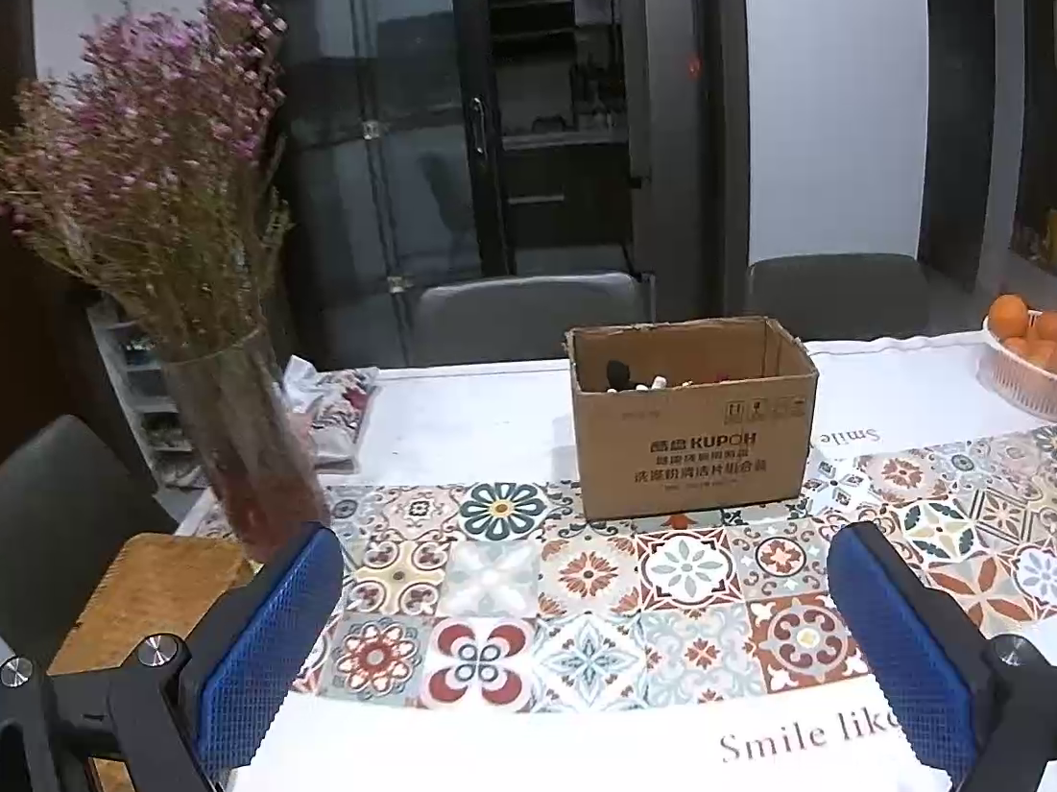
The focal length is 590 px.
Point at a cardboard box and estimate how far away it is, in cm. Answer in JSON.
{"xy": [706, 444], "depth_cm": 54.1}
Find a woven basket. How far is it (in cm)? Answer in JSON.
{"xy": [1042, 393], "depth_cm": 64.1}
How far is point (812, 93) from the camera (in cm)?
145.0
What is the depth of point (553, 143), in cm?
334.4
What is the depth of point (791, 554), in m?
0.52
